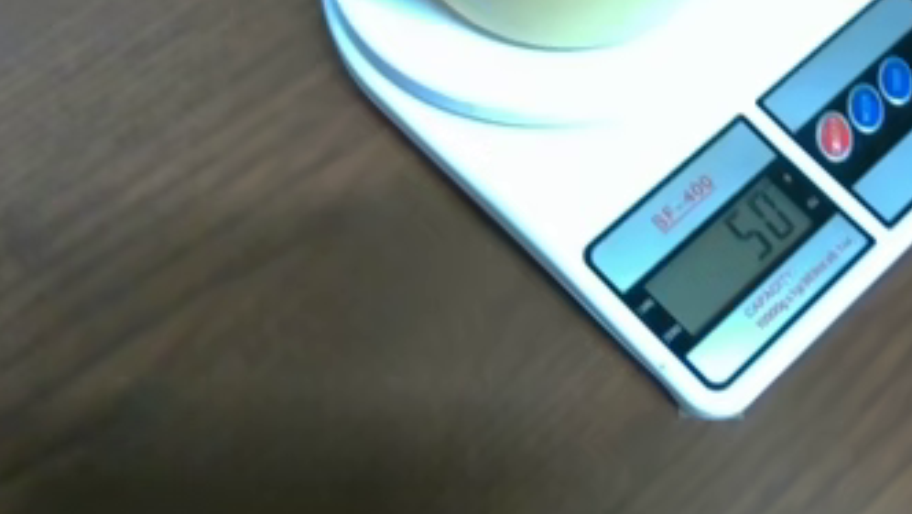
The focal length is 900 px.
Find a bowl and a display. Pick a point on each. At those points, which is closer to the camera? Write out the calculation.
Bowl: pixel (539, 4), depth ≈ 22.4 cm
Display: pixel (759, 224), depth ≈ 25.5 cm
Depths: 22.4 < 25.5
Answer: bowl
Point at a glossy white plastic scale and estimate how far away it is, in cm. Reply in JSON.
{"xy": [559, 133], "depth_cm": 26.0}
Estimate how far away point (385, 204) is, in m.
0.278
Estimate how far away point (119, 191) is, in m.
0.281
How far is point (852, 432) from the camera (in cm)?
25.0
